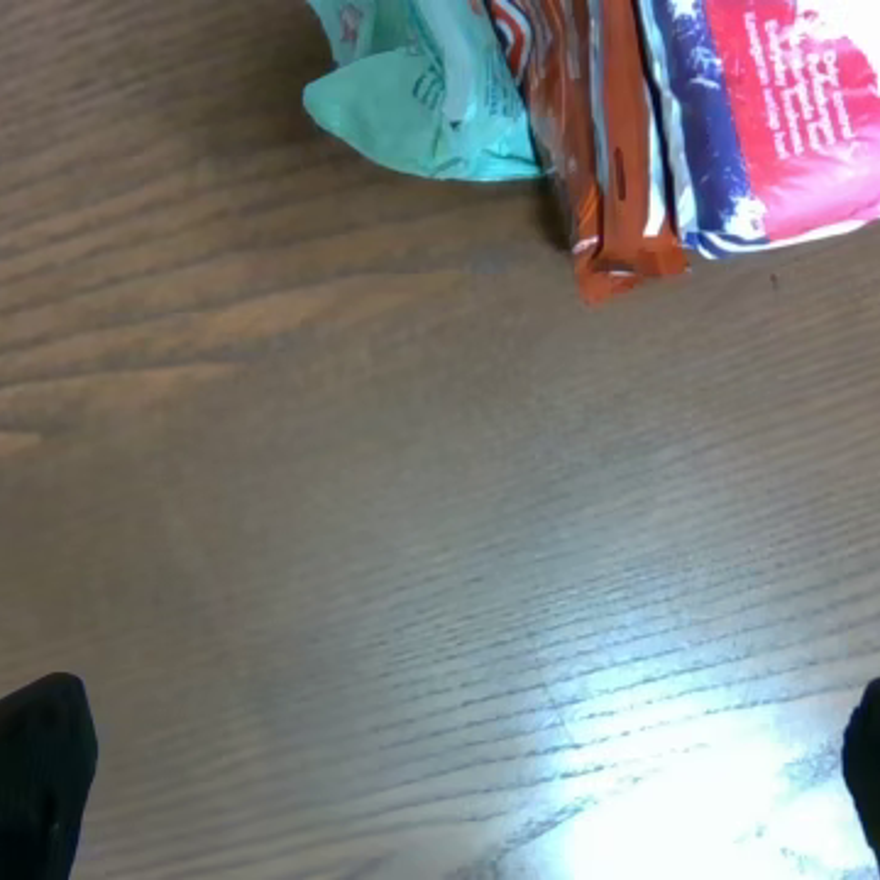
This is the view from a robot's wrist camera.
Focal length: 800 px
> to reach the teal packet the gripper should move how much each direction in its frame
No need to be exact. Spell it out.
one centimetre left, six centimetres up, seventeen centimetres forward
